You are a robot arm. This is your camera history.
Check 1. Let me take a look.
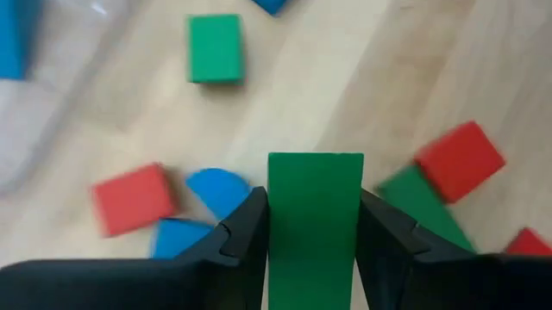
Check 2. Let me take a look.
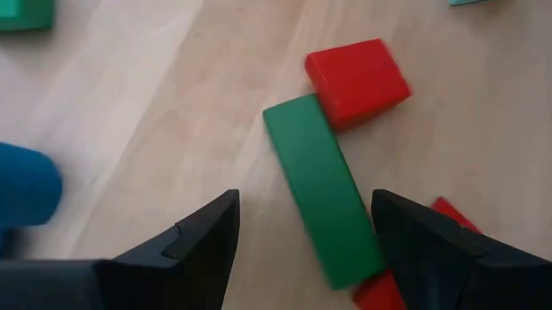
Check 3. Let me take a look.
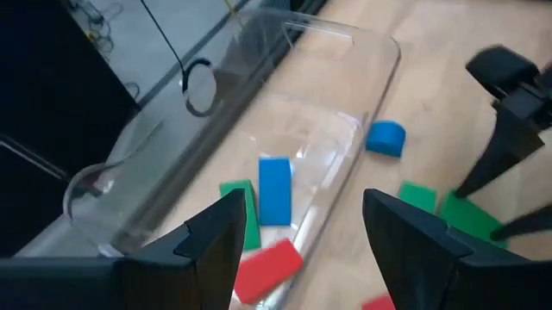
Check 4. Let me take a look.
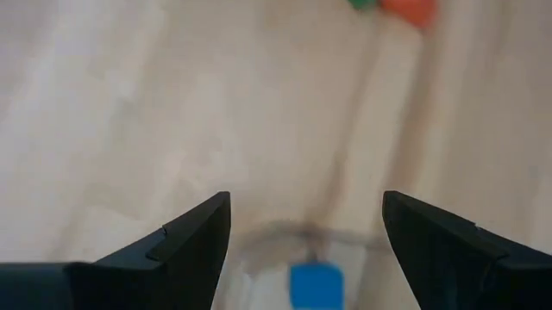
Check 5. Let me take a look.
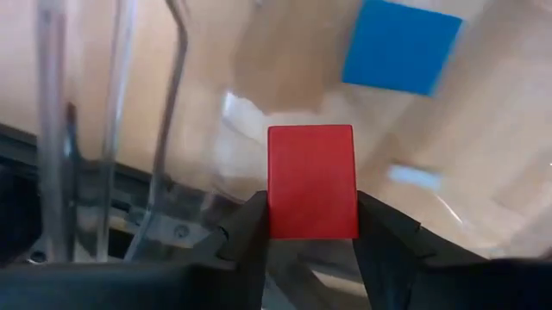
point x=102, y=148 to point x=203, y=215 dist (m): 0.066
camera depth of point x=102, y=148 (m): 0.149
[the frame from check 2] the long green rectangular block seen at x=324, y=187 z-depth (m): 0.107
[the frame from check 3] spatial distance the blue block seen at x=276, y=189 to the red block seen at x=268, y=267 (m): 0.070
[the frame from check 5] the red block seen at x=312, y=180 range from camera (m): 0.090
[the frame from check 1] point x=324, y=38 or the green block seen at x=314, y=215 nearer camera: green block seen at x=314, y=215
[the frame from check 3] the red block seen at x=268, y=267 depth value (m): 0.240
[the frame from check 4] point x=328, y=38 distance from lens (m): 0.264
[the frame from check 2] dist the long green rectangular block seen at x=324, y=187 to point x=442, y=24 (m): 0.108
